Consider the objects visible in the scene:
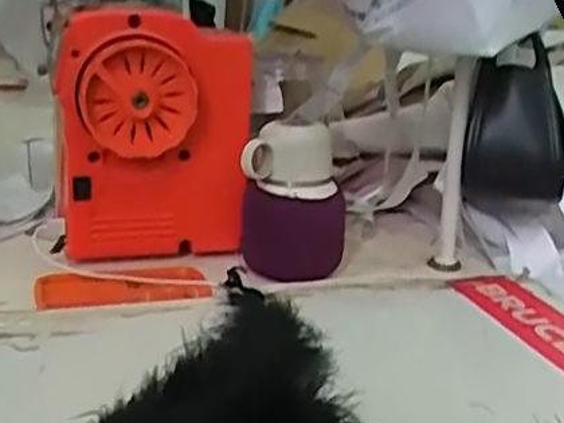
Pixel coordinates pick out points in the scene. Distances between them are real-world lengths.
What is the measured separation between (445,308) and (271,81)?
273mm

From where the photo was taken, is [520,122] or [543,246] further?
[543,246]

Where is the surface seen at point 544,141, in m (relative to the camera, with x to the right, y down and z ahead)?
(0.225, -0.060, 0.698)

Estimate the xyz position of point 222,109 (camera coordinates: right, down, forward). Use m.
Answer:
(-0.052, -0.088, 0.694)

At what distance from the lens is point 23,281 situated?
68.4 cm

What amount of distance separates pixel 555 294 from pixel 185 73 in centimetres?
35.3

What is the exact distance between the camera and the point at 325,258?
2.373 feet

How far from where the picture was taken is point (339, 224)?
0.722 meters

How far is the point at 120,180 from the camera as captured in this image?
69.3 cm

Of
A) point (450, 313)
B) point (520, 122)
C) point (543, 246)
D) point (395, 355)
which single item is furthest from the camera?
point (543, 246)

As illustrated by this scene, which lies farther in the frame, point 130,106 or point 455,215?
point 455,215

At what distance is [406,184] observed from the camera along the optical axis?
82.3 cm

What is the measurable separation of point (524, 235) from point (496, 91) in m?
0.187

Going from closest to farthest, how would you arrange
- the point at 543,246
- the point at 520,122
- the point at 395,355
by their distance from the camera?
the point at 395,355, the point at 520,122, the point at 543,246

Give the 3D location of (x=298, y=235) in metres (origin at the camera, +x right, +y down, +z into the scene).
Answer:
(0.015, 0.021, 0.713)

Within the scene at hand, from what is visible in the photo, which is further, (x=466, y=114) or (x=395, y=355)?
(x=466, y=114)

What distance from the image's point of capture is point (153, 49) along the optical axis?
2.124ft

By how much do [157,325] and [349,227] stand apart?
31.1 centimetres

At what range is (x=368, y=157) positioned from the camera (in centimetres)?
99.8

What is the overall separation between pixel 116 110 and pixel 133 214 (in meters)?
0.104

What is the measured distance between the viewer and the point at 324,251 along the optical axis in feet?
2.362

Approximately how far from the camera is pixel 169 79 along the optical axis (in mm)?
661

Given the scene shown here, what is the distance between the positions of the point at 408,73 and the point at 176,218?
0.365 m
